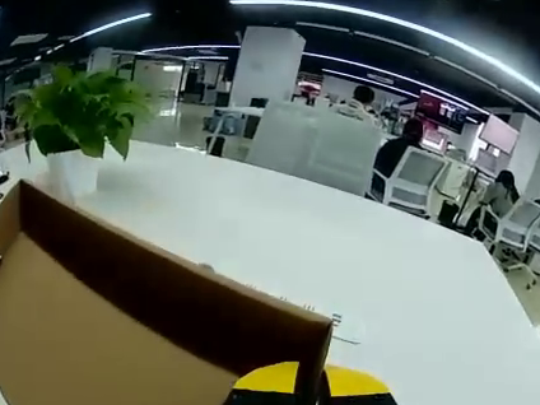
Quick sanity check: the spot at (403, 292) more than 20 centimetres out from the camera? yes
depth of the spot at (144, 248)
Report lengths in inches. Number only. 5.4
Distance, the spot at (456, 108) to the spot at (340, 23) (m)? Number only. 2.527
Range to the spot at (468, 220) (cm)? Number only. 248.2
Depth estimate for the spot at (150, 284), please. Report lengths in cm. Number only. 13.7
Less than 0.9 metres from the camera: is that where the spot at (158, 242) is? yes
